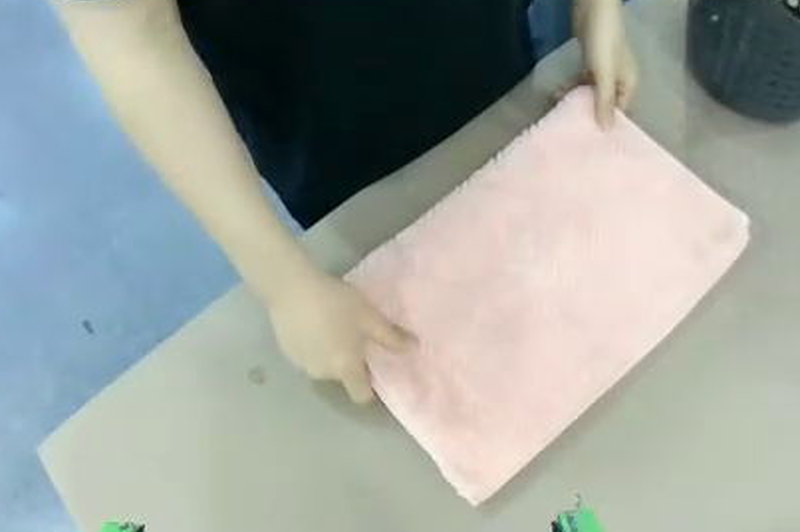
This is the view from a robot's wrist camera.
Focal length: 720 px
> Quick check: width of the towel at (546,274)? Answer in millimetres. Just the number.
261
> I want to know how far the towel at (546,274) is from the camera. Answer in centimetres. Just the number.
71.3
